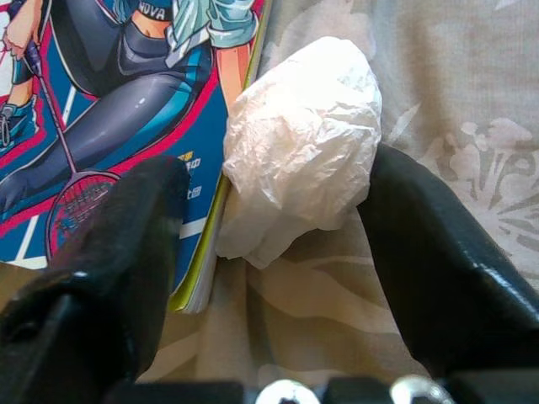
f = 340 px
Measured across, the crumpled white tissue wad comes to four centimetres.
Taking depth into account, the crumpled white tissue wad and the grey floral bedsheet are seven centimetres apart.
